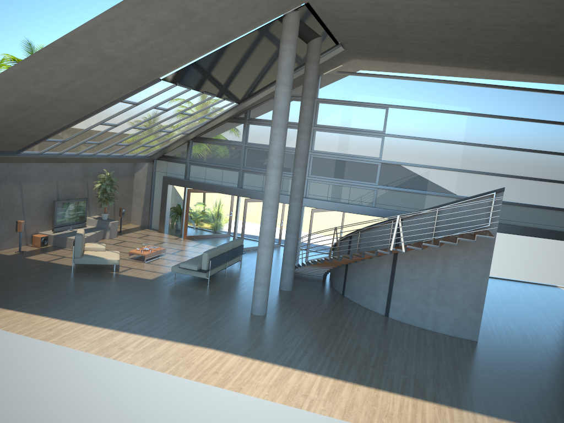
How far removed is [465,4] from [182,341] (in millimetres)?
8603

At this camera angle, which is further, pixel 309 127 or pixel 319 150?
pixel 319 150

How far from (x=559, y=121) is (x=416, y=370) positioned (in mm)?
10688

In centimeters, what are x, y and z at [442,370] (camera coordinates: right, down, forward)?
(315, 313, 962)

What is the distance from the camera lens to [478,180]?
53.4ft

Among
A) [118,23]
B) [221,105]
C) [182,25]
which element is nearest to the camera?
[118,23]

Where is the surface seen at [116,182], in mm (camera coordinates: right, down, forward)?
(-6569, -1148, 19385)

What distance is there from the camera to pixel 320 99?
55.4 ft

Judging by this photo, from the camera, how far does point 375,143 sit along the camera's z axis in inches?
655

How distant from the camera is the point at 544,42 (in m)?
11.6

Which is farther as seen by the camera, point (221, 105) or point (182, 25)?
point (221, 105)

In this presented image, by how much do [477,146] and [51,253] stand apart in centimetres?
1394

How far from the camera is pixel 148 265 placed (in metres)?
14.7

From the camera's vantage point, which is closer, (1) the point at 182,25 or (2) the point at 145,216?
(1) the point at 182,25

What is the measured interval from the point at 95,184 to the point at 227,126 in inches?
204

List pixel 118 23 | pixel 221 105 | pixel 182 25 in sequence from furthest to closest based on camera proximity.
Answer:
pixel 221 105
pixel 182 25
pixel 118 23

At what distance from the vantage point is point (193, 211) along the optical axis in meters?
19.0

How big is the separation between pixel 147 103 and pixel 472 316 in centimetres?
977

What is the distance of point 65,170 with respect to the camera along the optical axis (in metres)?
16.5

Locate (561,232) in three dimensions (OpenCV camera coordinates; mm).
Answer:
(9074, 670, 15856)

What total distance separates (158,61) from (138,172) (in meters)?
10.4

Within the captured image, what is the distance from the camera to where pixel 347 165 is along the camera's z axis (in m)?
16.9

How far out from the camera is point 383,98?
54.0 feet
